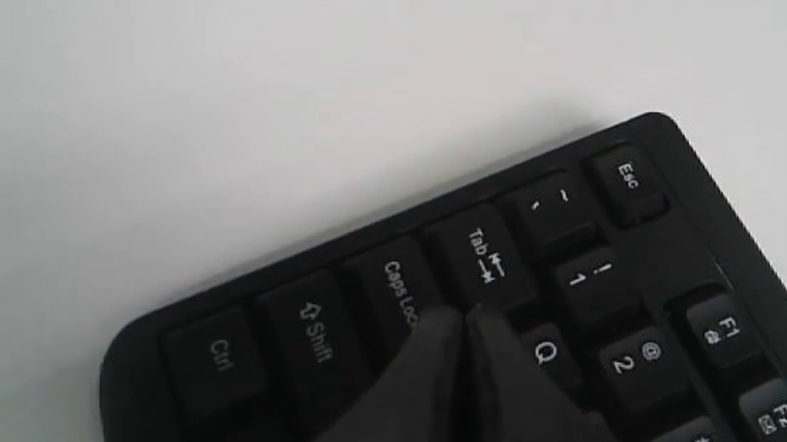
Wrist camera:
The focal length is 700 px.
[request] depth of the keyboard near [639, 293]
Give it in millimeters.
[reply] 149
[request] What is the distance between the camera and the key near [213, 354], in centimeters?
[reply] 14
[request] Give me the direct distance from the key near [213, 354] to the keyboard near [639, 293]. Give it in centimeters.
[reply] 9
